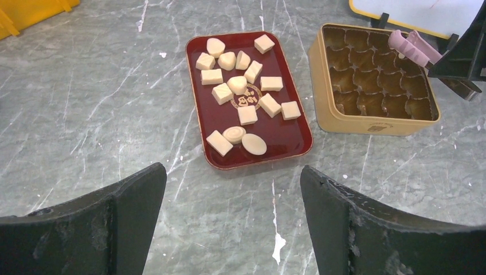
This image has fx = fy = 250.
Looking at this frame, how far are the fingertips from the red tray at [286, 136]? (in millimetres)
259 millimeters

